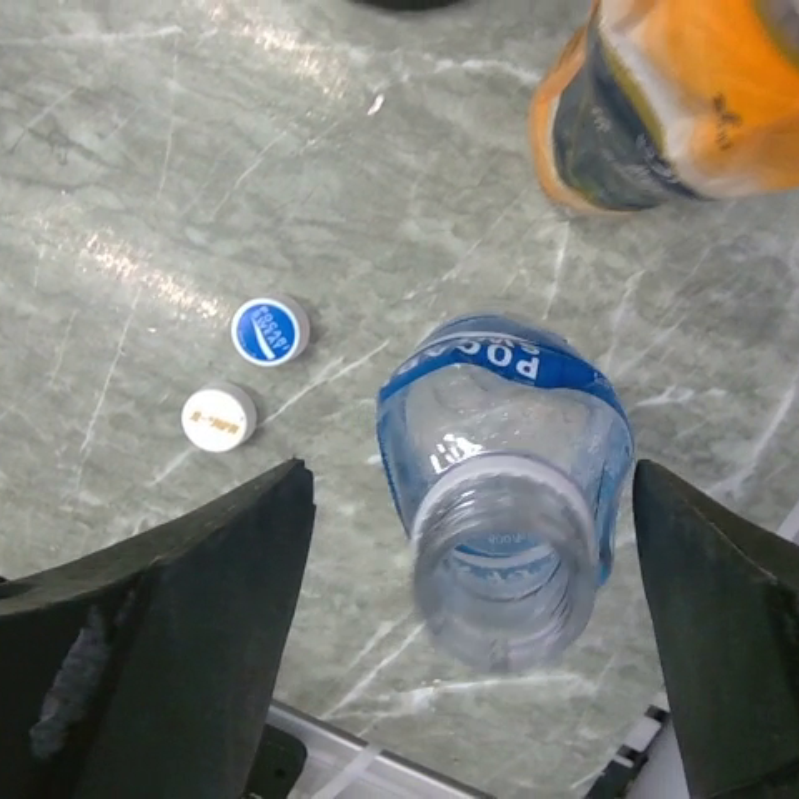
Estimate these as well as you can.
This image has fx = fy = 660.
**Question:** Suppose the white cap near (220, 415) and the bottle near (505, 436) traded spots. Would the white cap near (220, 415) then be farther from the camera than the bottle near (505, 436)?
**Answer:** no

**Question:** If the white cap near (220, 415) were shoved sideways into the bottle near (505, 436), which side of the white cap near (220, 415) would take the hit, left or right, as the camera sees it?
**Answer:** right

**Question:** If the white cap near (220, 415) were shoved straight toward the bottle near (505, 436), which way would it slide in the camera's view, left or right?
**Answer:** right

